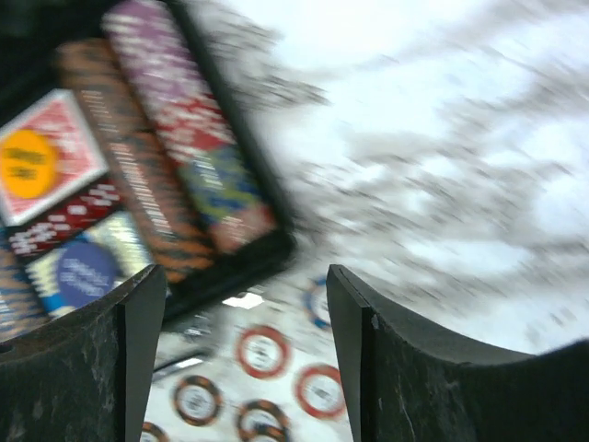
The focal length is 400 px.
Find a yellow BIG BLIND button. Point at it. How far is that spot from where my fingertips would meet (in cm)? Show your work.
Where the fingertips would meet: at (247, 274), depth ≈ 14.9 cm
Yellow BIG BLIND button: at (28, 151), depth ≈ 27.9 cm
Ahead = object depth - fingertip depth = 27.9 - 14.9 = 13.0 cm
Right of the fingertips ≈ -15.9 cm
Down from the fingertips ≈ -6.9 cm
Distance = sqrt(ahead^2 + right^2 + down^2) = sqrt(13.0^2 + (-15.9)^2 + (-6.9)^2) = 21.7 cm
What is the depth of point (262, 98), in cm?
27.5
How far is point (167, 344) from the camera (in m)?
0.305
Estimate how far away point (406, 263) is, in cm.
26.5
